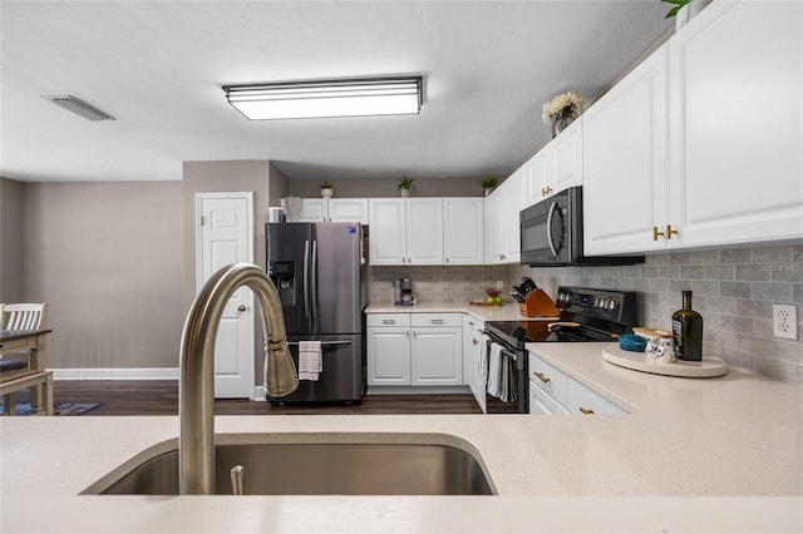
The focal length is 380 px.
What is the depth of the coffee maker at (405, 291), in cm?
418.4
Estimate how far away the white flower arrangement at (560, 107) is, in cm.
218.3
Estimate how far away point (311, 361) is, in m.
3.379
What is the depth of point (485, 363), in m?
2.584
